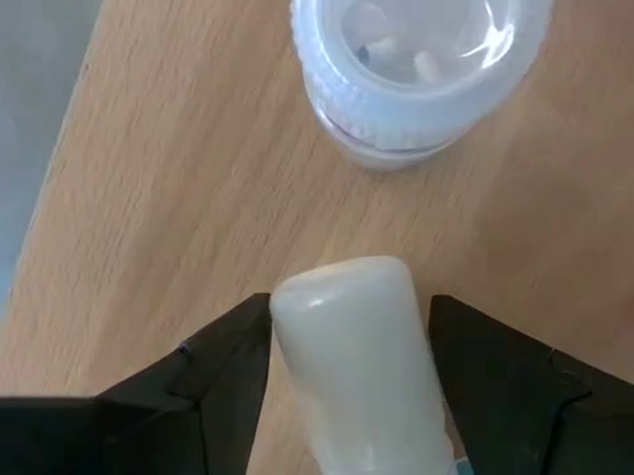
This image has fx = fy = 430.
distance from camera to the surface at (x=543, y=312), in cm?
It's roughly 11.1 cm from the lens.
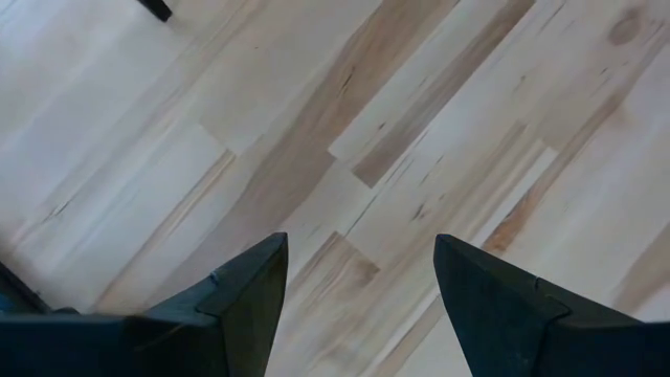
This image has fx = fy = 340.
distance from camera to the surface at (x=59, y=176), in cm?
It's roughly 25.1 cm from the lens.
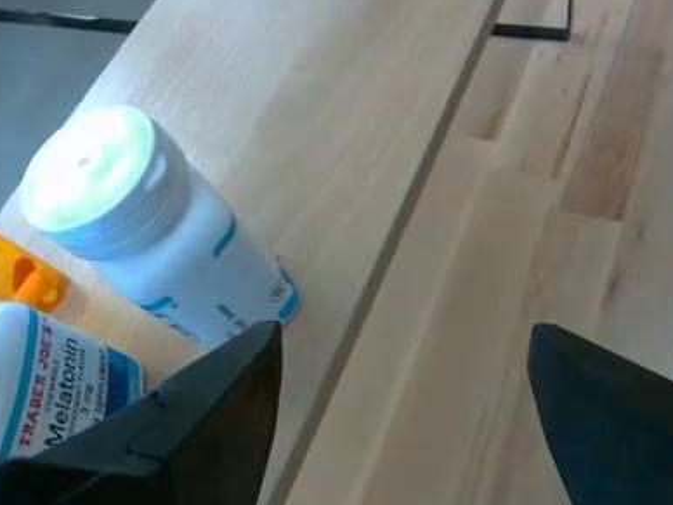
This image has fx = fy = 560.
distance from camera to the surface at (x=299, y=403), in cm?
It's roughly 18.2 cm from the lens.
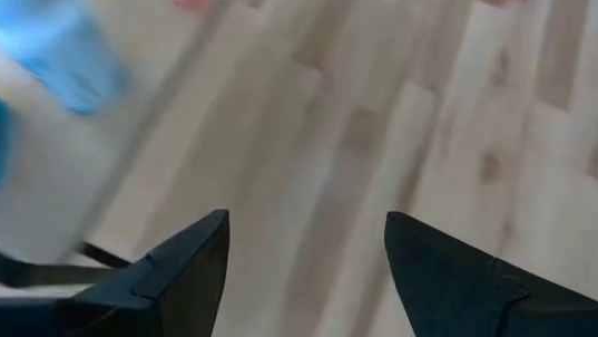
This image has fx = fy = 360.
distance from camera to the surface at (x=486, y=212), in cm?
It's roughly 36.3 cm from the lens.
